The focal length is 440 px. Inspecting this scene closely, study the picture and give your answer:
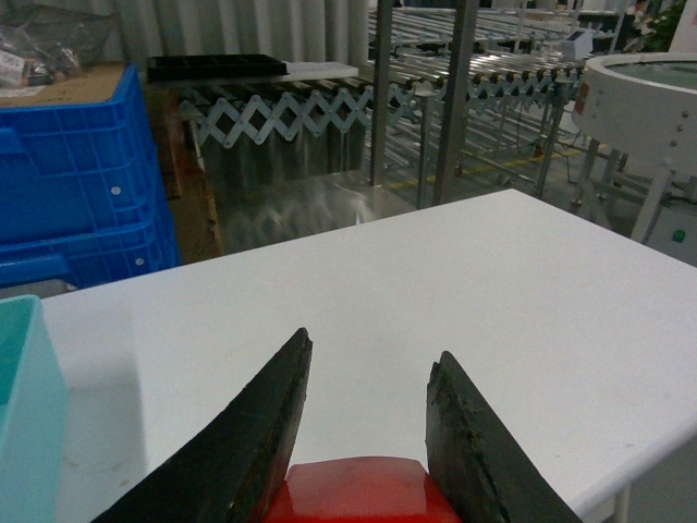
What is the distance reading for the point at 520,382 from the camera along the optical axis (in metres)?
0.431

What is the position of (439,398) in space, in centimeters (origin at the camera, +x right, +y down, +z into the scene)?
(1.6, 2.3, 8.3)

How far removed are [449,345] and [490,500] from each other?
16.54 inches

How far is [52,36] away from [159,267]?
0.423 meters

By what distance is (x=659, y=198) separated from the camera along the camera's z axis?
4.723 ft

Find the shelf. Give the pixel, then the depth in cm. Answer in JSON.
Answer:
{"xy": [456, 98], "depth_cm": 107.9}

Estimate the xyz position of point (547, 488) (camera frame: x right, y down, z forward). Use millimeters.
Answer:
(29, 32, 66)

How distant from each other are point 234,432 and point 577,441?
388 mm

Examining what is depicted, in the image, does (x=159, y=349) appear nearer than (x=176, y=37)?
Yes

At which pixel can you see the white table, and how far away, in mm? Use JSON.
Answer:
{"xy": [435, 282], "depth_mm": 583}

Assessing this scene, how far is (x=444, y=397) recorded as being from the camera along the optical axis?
0.083m

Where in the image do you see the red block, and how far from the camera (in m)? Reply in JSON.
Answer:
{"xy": [354, 490], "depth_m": 0.069}

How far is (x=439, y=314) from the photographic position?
526 mm

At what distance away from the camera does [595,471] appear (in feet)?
1.150

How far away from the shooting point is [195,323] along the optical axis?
1.627 feet

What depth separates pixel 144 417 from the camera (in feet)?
1.266

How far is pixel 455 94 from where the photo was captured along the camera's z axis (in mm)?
1072

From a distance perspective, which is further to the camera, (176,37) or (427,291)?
(176,37)

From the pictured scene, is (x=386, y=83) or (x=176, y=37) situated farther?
(x=176, y=37)

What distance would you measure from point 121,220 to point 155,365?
235 millimetres
